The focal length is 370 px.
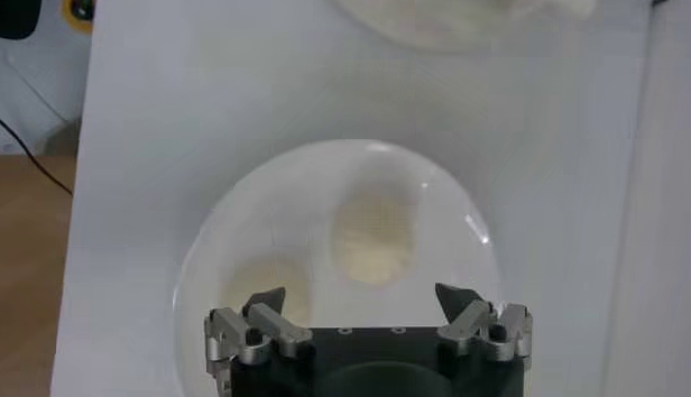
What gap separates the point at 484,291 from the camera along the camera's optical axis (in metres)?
0.386

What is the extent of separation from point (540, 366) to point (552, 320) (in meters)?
0.056

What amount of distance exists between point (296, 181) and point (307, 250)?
0.065m

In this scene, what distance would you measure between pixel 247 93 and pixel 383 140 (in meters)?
0.134

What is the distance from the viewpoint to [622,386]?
441mm

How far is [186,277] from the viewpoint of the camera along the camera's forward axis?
302 mm

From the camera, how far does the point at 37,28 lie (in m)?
0.692

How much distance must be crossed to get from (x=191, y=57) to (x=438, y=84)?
23.5 cm

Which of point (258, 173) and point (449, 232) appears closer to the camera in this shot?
point (258, 173)

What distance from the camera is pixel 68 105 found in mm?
718

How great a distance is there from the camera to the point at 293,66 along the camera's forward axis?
33.9 cm

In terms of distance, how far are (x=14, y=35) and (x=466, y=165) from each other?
83.5cm

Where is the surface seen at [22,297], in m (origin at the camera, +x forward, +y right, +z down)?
(0.945, -0.838, 0.258)

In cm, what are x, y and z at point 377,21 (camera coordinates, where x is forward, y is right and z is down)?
(36.1, 3.1, -17.1)

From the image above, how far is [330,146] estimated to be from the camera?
0.325 m

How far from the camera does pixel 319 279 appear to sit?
344 millimetres

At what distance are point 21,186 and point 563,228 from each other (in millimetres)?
1200

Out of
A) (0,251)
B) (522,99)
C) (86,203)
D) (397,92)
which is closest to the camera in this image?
(86,203)

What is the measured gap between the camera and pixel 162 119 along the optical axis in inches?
12.16

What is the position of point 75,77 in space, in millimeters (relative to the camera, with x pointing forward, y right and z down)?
(714, -522, -233)

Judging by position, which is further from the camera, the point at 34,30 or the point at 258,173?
the point at 34,30

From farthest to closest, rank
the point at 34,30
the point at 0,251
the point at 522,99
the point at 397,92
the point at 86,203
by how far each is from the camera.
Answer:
1. the point at 0,251
2. the point at 34,30
3. the point at 522,99
4. the point at 397,92
5. the point at 86,203

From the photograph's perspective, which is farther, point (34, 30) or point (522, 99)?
point (34, 30)
